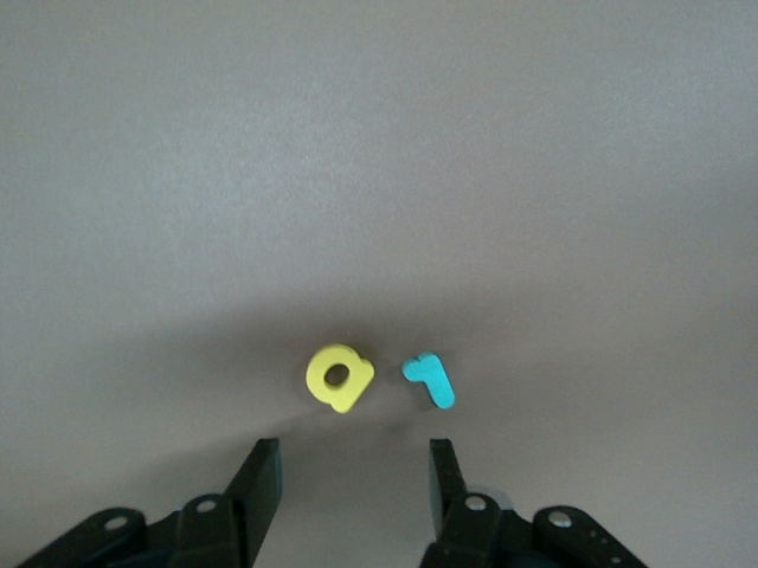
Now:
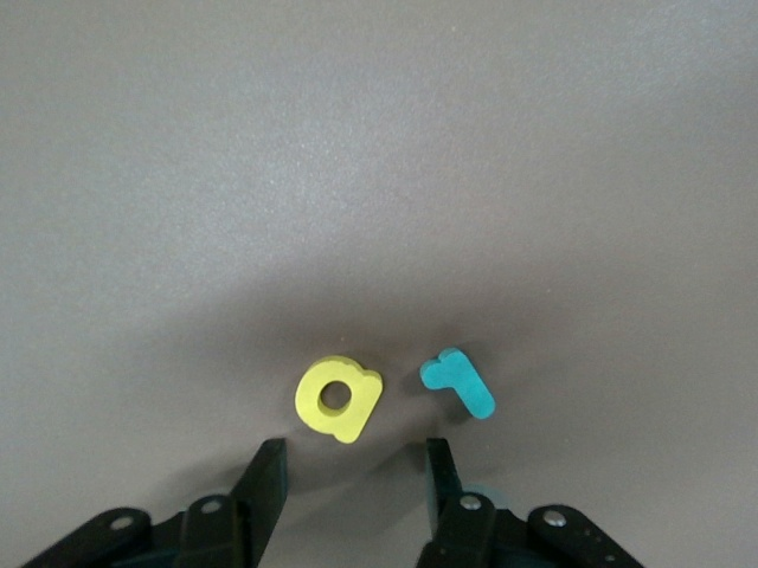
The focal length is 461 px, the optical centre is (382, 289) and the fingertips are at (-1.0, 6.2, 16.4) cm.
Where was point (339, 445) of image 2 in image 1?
[333, 414]
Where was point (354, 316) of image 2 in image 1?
[359, 317]
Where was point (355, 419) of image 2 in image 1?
[350, 395]
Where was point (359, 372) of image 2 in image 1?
[358, 359]
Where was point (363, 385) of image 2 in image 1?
[359, 369]
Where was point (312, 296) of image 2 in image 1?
[330, 296]
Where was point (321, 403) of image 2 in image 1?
[325, 379]
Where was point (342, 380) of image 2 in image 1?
[345, 364]
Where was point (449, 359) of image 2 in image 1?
[426, 360]
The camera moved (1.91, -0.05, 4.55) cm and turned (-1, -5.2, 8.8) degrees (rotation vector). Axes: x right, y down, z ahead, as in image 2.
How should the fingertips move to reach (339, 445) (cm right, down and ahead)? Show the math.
Same point in image 1: (333, 414)
Lens distortion: small
Without the rotation = (333, 414) rotated by (1, 5.2, -8.8) degrees = (394, 408)
Disparity in x = 394 - 339 = 55 px
Pixels from centre = 394 - 382 = 12 px
Depth = (focal length * move right - pixels from centre * move ahead) / disparity = (461 * 1.91 - 12 * 4.55) / 55 = (880.51 - 54.6) / 55 = 825.91 / 55 = 15.0 cm
Right of the camera = (x - centre x) * depth / focal length = (339 - 382) * 15.0 / 461 = -1.4 cm
Down from the camera = (y - centre y) * depth / focal length = (445 - 289) * 15.0 / 461 = 5.1 cm
From the fingertips = (right, down, depth) - fingertips = (-1.4, 5.1, 15.0) - (-1.0, 6.2, 16.4) = (-0.4, -1.1, -1.4) cm
Between the fingers? maybe
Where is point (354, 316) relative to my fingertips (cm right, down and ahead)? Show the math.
Same point in image 1: (359, 317)
Lens distortion: small
Without the rotation = (359, 317) rotated by (1, 5.2, -8.8) degrees = (405, 309)
Disparity in x = 405 - 354 = 51 px
Pixels from centre = 405 - 382 = 23 px
Depth = (focal length * move right - pixels from centre * move ahead) / disparity = (461 * 1.91 - 23 * 4.55) / 51 = (880.51 - 104.65) / 51 = 775.86 / 51 = 15.2 cm
Right of the camera = (x - centre x) * depth / focal length = (354 - 382) * 15.2 / 461 = -0.9 cm
Down from the camera = (y - centre y) * depth / focal length = (316 - 289) * 15.2 / 461 = 0.9 cm
From the fingertips = (right, down, depth) - fingertips = (-0.9, 0.9, 15.2) - (-1.0, 6.2, 16.4) = (0.1, -5.3, -1.2) cm
Between the fingers? no
